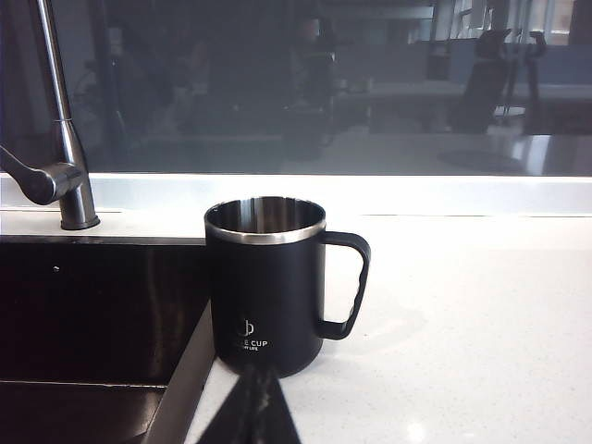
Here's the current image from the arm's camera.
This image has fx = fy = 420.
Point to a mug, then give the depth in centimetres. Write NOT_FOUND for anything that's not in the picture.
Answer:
x=265, y=288, 26 cm
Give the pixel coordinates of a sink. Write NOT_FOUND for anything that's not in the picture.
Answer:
x=84, y=315
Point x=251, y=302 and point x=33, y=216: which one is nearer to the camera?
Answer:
Point x=251, y=302.
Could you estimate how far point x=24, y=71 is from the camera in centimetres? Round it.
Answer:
58 cm.
